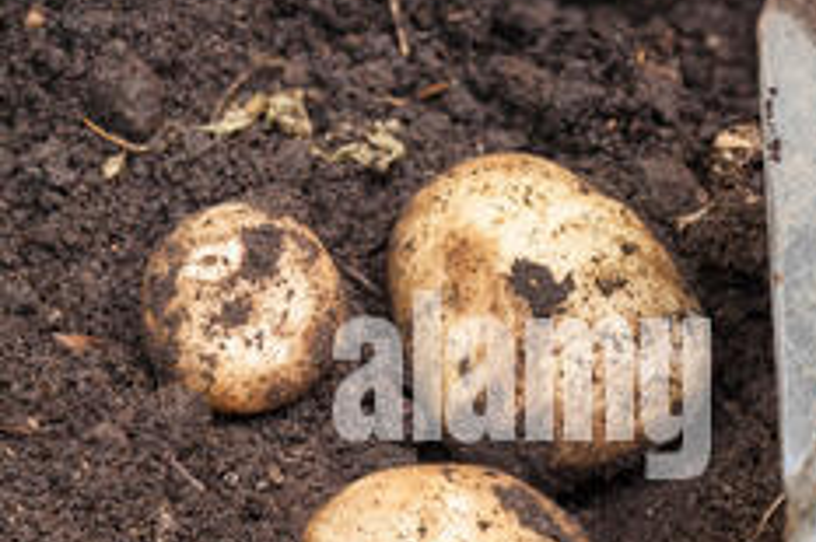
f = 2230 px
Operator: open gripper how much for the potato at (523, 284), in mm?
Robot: 68 millimetres
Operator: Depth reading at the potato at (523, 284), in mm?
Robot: 544 millimetres
